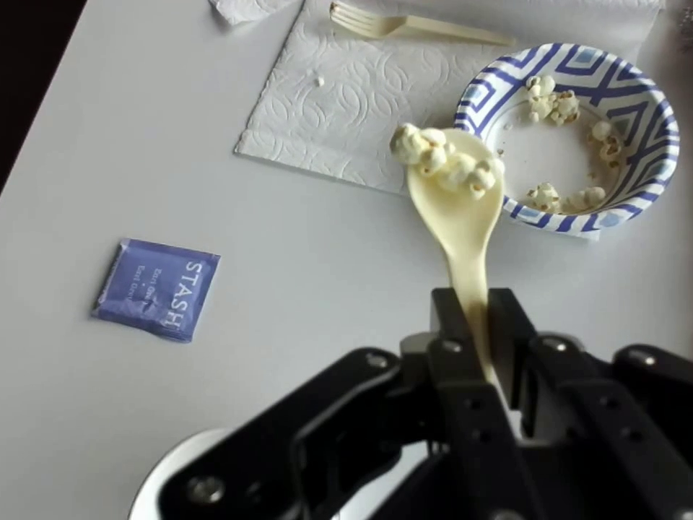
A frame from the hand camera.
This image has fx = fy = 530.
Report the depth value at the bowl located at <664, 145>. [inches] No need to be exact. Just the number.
14

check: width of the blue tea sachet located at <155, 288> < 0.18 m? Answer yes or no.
yes

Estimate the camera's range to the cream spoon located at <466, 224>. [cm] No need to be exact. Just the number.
18

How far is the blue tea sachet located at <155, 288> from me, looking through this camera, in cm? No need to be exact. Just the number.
37

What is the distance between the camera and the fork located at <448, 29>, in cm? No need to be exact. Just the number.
43

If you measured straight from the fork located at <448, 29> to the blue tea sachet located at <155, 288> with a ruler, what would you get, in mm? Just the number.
304

